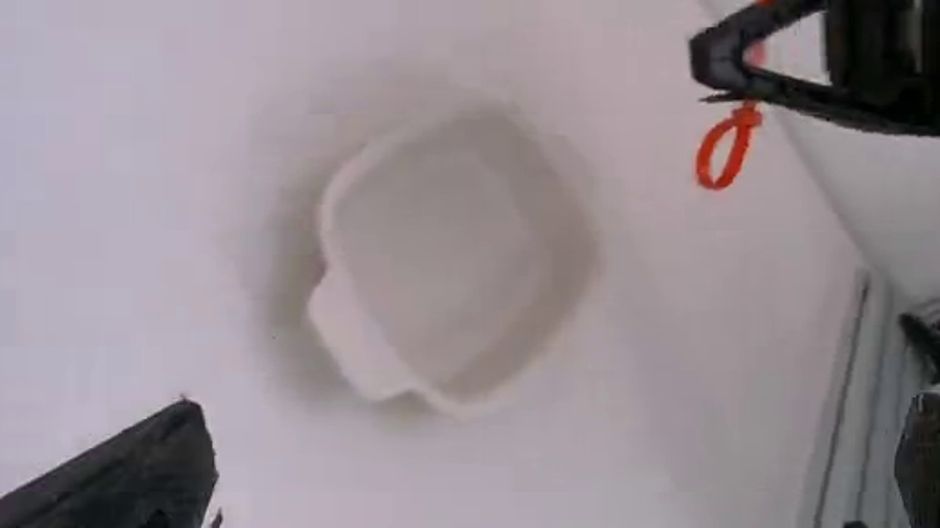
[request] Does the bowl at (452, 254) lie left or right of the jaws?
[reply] Left
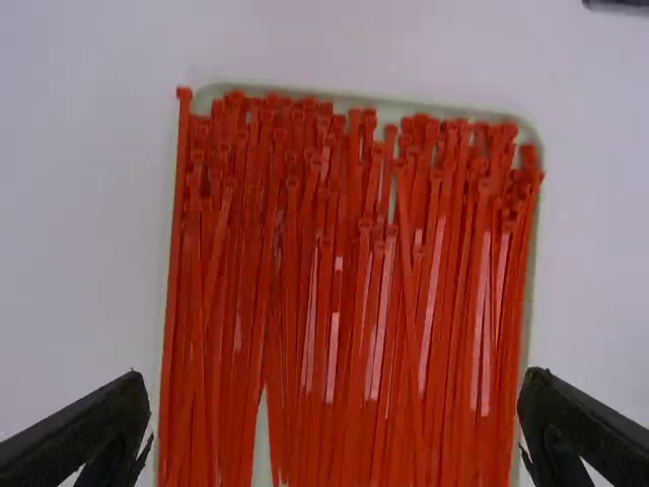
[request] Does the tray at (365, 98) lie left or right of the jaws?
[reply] Right
